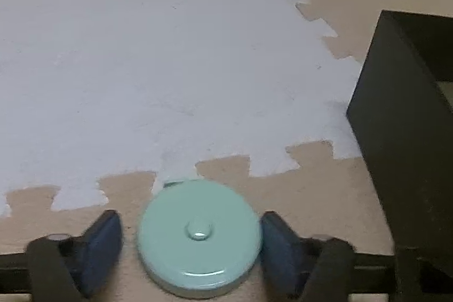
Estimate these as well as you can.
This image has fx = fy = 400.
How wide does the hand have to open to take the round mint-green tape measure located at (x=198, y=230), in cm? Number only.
4.8

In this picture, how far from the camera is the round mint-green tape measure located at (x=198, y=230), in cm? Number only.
15.2

